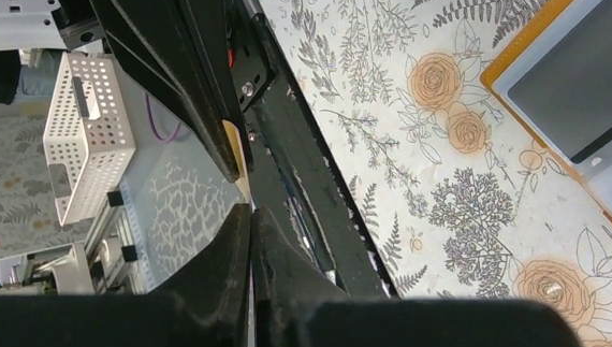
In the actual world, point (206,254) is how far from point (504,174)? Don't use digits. Twenty-four centimetres
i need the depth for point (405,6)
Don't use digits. Thirty-three centimetres
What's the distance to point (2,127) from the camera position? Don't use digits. Two hundred centimetres
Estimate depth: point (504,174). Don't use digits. Thirty centimetres
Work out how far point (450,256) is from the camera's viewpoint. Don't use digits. Thirty-three centimetres
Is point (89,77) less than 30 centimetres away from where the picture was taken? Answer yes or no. No
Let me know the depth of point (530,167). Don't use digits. Twenty-eight centimetres
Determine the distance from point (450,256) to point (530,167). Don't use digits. Eight centimetres
